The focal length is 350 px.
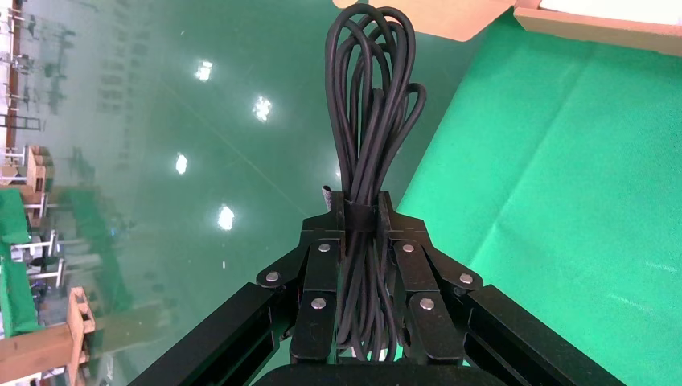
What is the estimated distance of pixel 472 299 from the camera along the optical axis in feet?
0.330

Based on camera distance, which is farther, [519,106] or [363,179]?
[519,106]

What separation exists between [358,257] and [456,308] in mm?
59

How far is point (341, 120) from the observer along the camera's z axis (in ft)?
0.526

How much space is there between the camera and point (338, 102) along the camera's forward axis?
15.9 cm

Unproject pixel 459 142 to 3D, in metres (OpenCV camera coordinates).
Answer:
(0.123, -0.057, 0.367)

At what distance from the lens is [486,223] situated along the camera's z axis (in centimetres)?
35.4

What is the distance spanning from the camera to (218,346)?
8.1 centimetres

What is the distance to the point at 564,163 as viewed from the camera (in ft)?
1.026

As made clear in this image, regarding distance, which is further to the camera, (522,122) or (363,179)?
(522,122)

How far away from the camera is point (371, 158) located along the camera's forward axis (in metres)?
0.156

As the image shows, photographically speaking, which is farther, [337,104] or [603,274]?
[603,274]

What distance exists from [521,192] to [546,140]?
5.3 cm

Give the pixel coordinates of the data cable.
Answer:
[367,145]

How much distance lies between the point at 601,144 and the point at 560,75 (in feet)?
0.230

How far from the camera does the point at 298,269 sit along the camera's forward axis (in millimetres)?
112

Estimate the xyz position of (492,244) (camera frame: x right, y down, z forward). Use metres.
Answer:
(0.152, 0.047, 0.352)

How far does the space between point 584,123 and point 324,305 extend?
0.314 m
